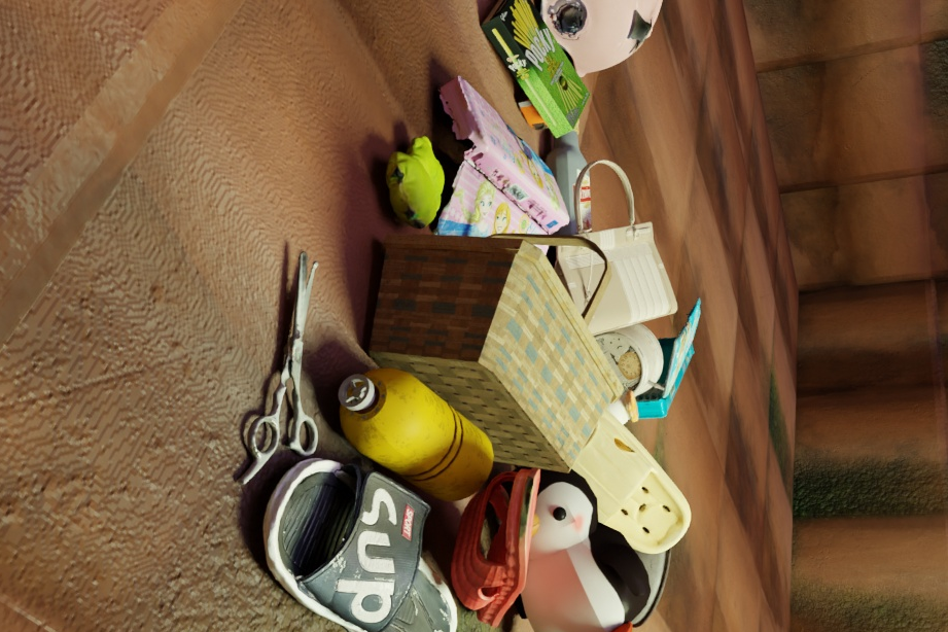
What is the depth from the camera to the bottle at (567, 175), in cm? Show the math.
Opposite edges: (563, 136), (575, 234)
Real size across the view ≈ 12.1 cm
Apparent size = √((575 - 563)² + (234 - 136)²) = 99 px
Focal length ≈ 940 px
Distance = focal length × real size / apparent size = 940 × 12.1 / 99 = 114.9 cm
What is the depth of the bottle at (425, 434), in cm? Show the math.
Opposite edges: (340, 383), (483, 484)
Real size across the view ≈ 13.7 cm
Apparent size = √((483 - 340)² + (484 - 383)²) = 175 px
Distance = focal length × real size / apparent size = 940 × 13.7 / 175 = 73.6 cm
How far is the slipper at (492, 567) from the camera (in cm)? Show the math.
Opposite edges: (517, 470), (491, 626)
Real size across the view ≈ 13.5 cm
Apparent size = √((517 - 491)² + (626 - 470)²) = 158 px
Distance = focal length × real size / apparent size = 940 × 13.5 / 158 = 80.3 cm
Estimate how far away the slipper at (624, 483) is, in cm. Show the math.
Opposite edges: (587, 442), (676, 544)
Real size across the view ≈ 14.8 cm
Apparent size = √((676 - 587)² + (544 - 442)²) = 135 px
Distance = focal length × real size / apparent size = 940 × 14.8 / 135 = 103.1 cm
